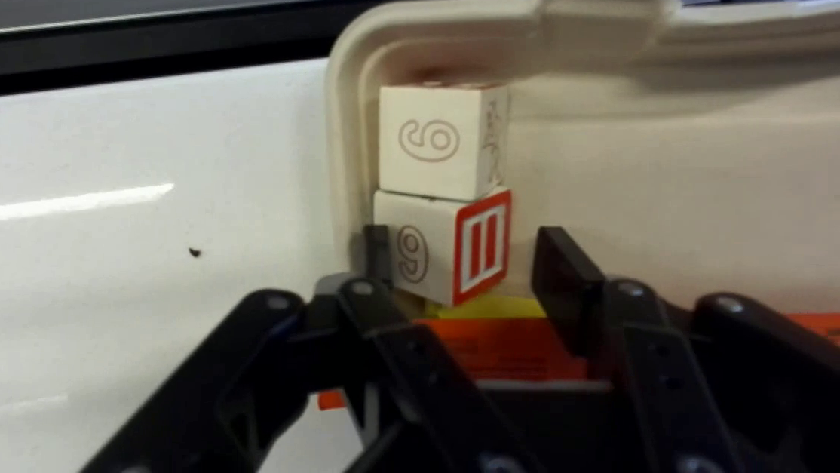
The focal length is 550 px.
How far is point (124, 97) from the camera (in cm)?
17.1
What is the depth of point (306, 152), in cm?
18.2
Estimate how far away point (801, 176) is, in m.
0.163
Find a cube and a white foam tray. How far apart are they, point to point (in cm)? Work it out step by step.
Cube: at (449, 234), depth ≈ 14.7 cm
White foam tray: at (674, 130), depth ≈ 16.4 cm
Difference in the image plane ≈ 7.5 cm
Depth difference = 16.4 − 14.7 = 1.7 cm
Straight-line distance = √(difference in the image plane² + depth difference²) = √(7.5² + 1.7²) = 7.7 cm
